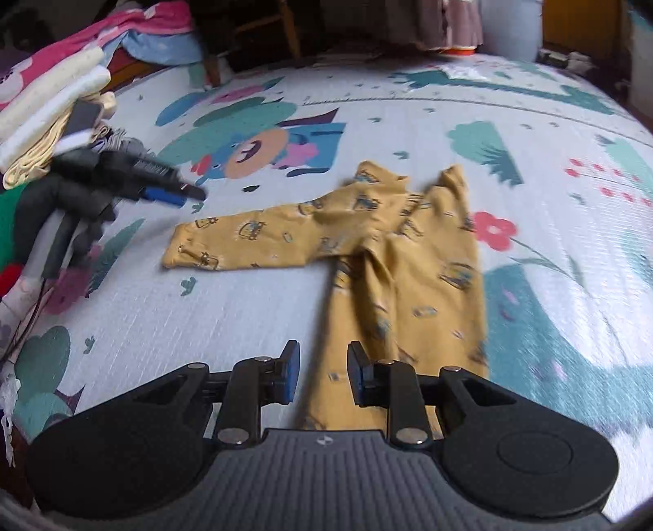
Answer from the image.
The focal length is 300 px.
the surface at <103, 101> z distance from camera = 40.2 centimetres
the surface at <134, 354> z distance from camera = 26.0 centimetres
the surface at <401, 293> z distance from camera = 24.1 centimetres
the surface at <88, 342> z distance from camera = 28.1 centimetres
the surface at <364, 262> z distance from camera = 26.5 centimetres
the surface at <398, 104> z distance from camera = 51.6 centimetres
estimated depth of the surface at <501, 237> = 26.7 centimetres
the surface at <134, 354> to the surface at <401, 293> straight line = 26.4 centimetres
